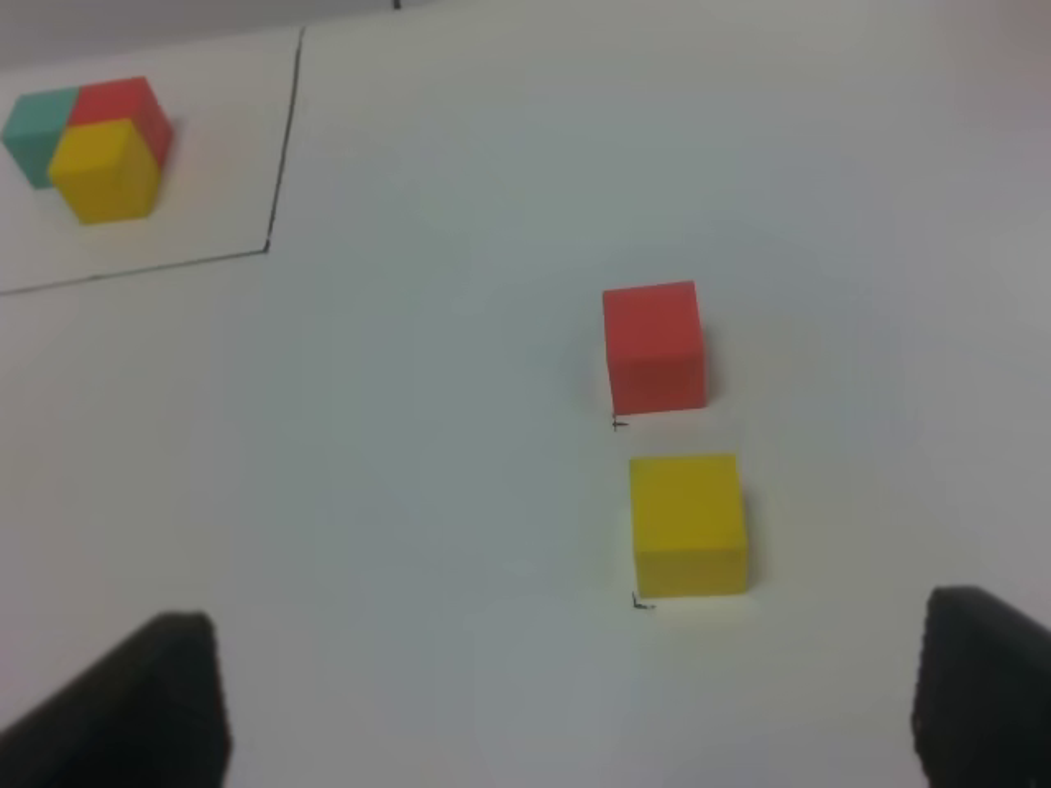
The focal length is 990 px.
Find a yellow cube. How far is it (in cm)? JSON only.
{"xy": [687, 513], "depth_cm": 35.9}
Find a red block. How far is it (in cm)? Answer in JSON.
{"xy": [654, 340], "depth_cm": 41.0}
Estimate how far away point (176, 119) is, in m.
0.645
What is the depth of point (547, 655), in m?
0.369
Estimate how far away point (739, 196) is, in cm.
50.9
